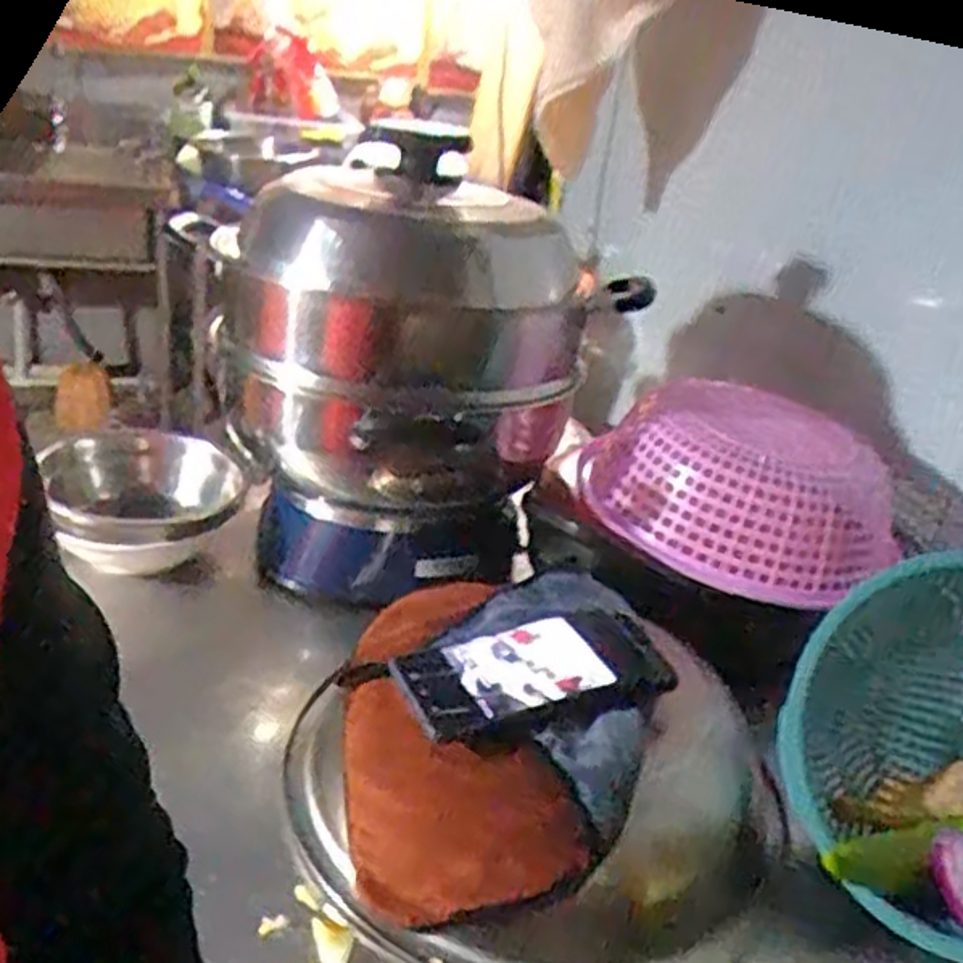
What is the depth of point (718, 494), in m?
0.828
